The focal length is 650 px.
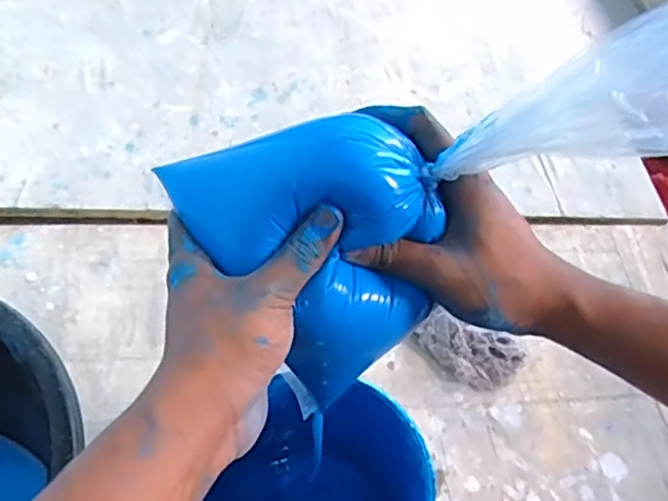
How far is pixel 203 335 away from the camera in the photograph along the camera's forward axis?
305mm

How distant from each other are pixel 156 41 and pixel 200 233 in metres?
0.752

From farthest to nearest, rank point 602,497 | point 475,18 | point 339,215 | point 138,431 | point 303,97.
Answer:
1. point 475,18
2. point 303,97
3. point 602,497
4. point 339,215
5. point 138,431

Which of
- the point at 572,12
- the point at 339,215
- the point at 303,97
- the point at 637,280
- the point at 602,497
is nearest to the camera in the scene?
the point at 339,215

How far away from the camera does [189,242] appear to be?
364 mm

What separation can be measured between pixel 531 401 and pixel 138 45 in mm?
772

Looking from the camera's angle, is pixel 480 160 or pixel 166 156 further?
pixel 166 156

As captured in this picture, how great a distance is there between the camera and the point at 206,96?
0.950 meters

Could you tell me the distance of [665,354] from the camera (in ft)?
1.095

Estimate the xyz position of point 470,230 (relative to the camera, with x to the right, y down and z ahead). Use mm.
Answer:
(74, -11, 349)

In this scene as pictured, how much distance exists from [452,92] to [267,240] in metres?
0.715

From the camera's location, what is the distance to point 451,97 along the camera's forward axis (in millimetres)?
976

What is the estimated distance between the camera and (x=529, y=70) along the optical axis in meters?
1.020

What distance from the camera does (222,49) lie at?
1.021 m

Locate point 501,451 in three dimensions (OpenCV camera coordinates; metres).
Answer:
(0.174, 0.209, 0.667)

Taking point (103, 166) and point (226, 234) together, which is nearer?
point (226, 234)

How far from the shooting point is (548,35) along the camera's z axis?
1.130m

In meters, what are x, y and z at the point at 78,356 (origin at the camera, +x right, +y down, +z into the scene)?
(-0.276, 0.114, 0.700)

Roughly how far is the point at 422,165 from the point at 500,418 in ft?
1.399

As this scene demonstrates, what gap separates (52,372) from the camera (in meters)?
0.424

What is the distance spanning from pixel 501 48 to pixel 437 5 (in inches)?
6.10

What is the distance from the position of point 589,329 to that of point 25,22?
38.88 inches

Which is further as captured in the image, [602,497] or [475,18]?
[475,18]
